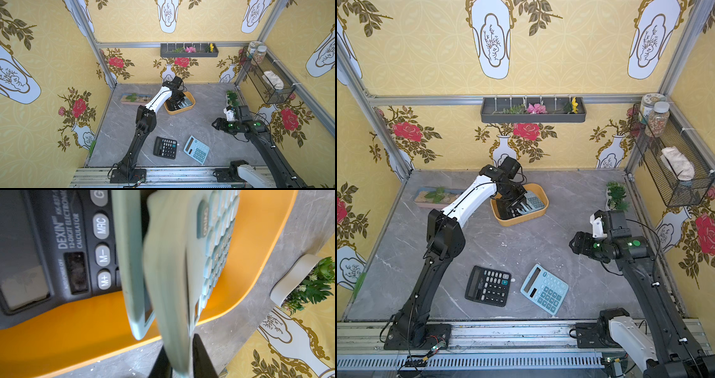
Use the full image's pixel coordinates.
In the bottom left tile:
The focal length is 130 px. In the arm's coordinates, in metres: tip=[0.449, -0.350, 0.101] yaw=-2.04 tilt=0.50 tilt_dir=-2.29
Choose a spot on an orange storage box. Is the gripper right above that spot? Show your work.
Orange storage box: at (273, 214)
Spot straight below the gripper: (153, 286)
Offset right in the image: about 0.125 m
Offset up in the image: about 0.062 m
Image right, in the arm's axes = (cos(yaw), sin(yaw)) = (cos(-2.04), sin(-2.04)) = (-0.452, -0.892)
Image up, in the arm's axes = (-sin(yaw), cos(yaw)) = (0.892, -0.452)
Move = offset right * image right + offset up * image up = 0.125 * (-0.452, -0.892) + 0.062 * (0.892, -0.452) = (-0.001, -0.140) m
Goal = tip + move = (0.449, -0.350) + (-0.001, -0.140) = (0.448, -0.490) m
Length of the move = sqrt((-0.001)^2 + (-0.140)^2) = 0.140 m
Lined up (within 0.02 m)? 0.140 >= 0.02, so no
